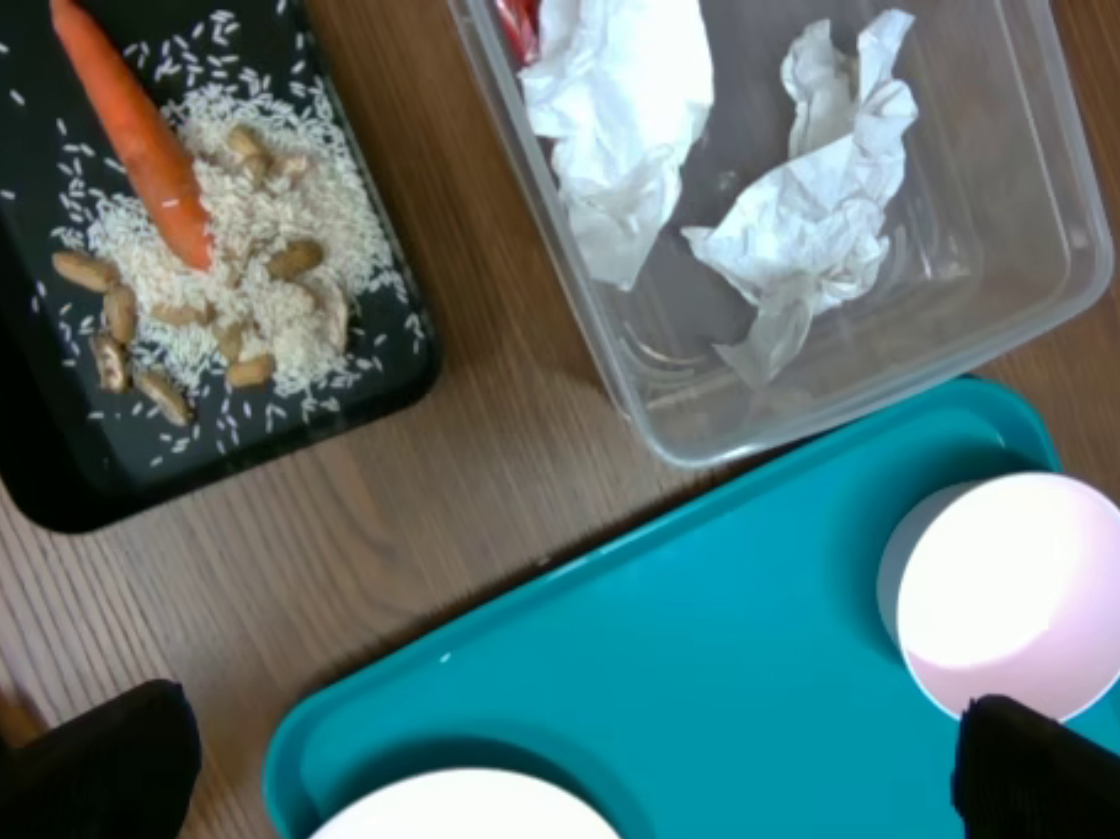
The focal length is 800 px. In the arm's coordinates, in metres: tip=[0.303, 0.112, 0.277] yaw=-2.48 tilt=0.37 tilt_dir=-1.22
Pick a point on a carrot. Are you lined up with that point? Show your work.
Carrot: at (151, 156)
Going straight down, the gripper lands at: (506, 452)
Gap right in the image: about -0.144 m
Gap up in the image: about 0.124 m
Image right, in the arm's axes = (cos(yaw), sin(yaw)) = (cos(-2.48), sin(-2.48)) = (-0.789, -0.614)
Image up, in the arm's axes = (-sin(yaw), cos(yaw)) = (0.614, -0.789)
Move = gap right * image right + gap up * image up = -0.144 * (-0.789, -0.614) + 0.124 * (0.614, -0.789) = (0.190, -0.009) m
Target = tip + move = (0.303, 0.112) + (0.190, -0.009) = (0.493, 0.103) m
Length of the move = sqrt(0.190^2 + (-0.009)^2) = 0.190 m
Lined up (within 0.02 m)? 0.190 >= 0.02, so no
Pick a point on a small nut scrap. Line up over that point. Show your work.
Small nut scrap: at (151, 382)
Going straight down, the gripper lands at: (506, 452)
Gap right in the image: about -0.156 m
Gap up in the image: about 0.032 m
Image right, in the arm's axes = (cos(yaw), sin(yaw)) = (cos(-2.48), sin(-2.48)) = (-0.789, -0.614)
Image up, in the arm's axes = (-sin(yaw), cos(yaw)) = (0.614, -0.789)
Move = gap right * image right + gap up * image up = -0.156 * (-0.789, -0.614) + 0.032 * (0.614, -0.789) = (0.143, 0.071) m
Target = tip + move = (0.303, 0.112) + (0.143, 0.071) = (0.446, 0.183) m
Length of the move = sqrt(0.143^2 + 0.071^2) = 0.160 m
Lined up before moving (within 0.02 m)? 0.160 >= 0.02, so no
